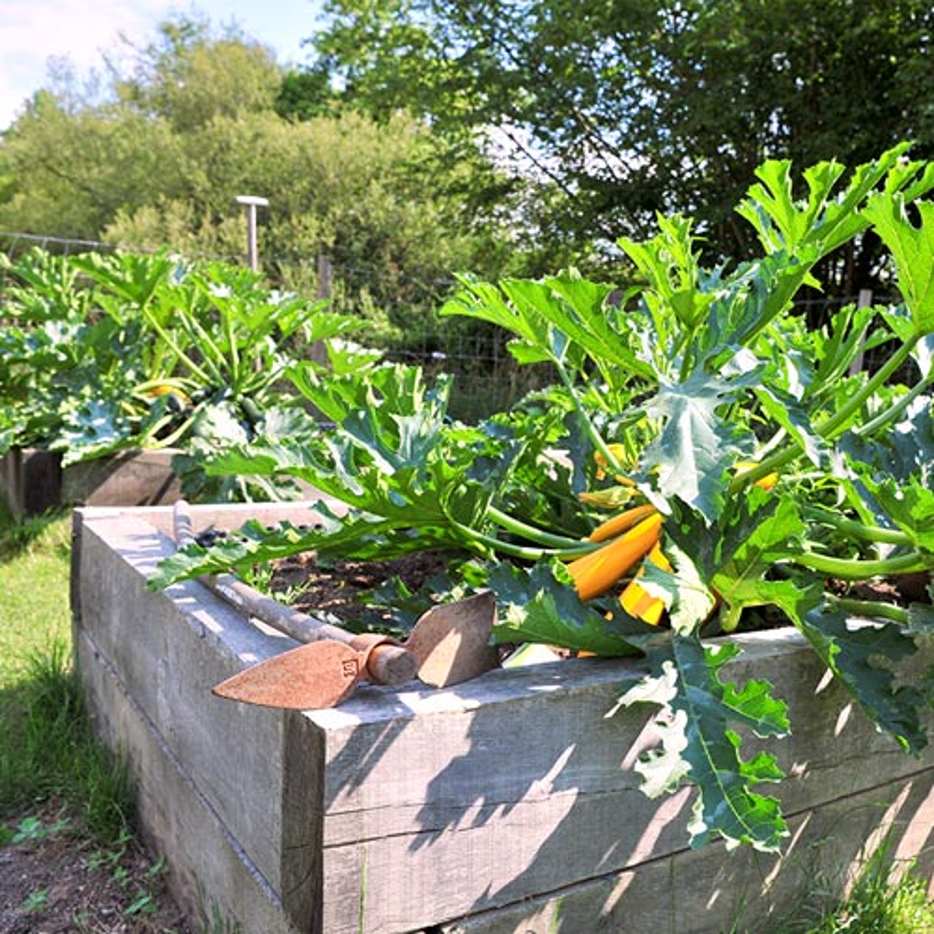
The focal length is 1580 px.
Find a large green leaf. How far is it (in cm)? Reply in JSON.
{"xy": [712, 742], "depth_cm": 177.7}
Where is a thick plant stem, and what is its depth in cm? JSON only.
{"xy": [834, 419], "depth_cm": 198.9}
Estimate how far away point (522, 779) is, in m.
1.836
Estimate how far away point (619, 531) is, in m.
2.171
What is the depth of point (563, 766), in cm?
186.4
